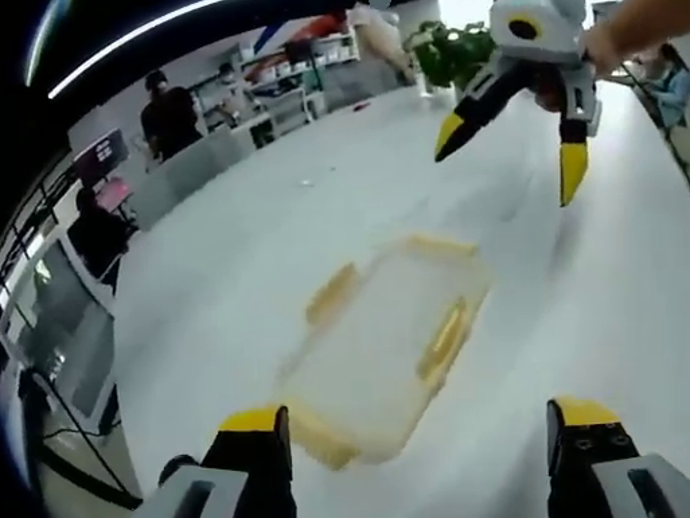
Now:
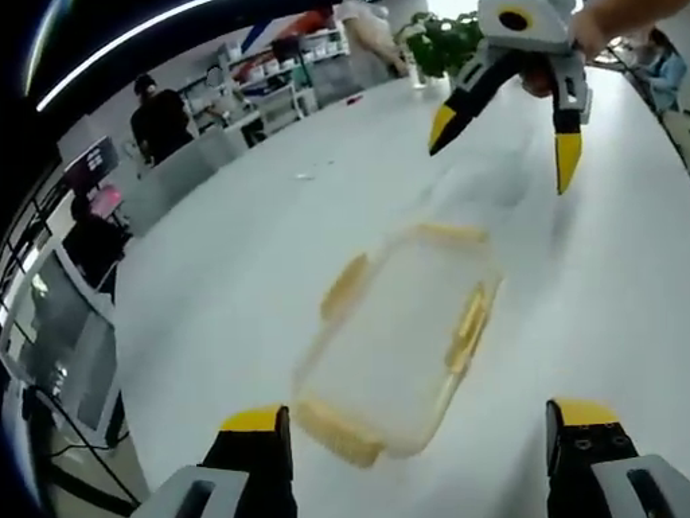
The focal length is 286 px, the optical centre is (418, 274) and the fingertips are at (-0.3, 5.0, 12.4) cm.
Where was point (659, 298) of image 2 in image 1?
[654, 316]
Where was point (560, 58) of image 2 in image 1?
[570, 70]
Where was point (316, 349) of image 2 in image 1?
[300, 352]
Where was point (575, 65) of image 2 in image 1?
[584, 76]
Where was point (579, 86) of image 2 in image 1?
[587, 97]
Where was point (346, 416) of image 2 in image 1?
[323, 421]
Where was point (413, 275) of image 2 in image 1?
[399, 286]
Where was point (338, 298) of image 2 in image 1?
[324, 304]
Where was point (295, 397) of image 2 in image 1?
[276, 398]
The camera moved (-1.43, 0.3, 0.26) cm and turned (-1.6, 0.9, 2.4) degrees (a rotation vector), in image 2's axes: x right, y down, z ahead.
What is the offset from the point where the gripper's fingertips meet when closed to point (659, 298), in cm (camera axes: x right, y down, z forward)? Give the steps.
In image 1: (654, 316)
Lens distortion: too large to triangulate
Estimated depth ≈ 17.2 cm
Right of the camera ≈ 19.8 cm
Down from the camera ≈ 1.9 cm
Offset = (right, down, depth) − fingertips = (19.8, 1.9, 17.2) − (-0.3, 5.0, 12.4) = (20.1, -3.1, 4.8) cm
If I closed now, would that point be between the fingertips? no
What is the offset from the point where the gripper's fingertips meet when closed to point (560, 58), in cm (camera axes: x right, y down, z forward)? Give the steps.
In image 1: (570, 70)
Lens distortion: too large to triangulate
Estimated depth ≈ 16.9 cm
Right of the camera ≈ 12.1 cm
Down from the camera ≈ -18.4 cm
Offset = (right, down, depth) − fingertips = (12.1, -18.4, 16.9) − (-0.3, 5.0, 12.4) = (12.4, -23.4, 4.5) cm
If I closed now, would that point be between the fingertips? no
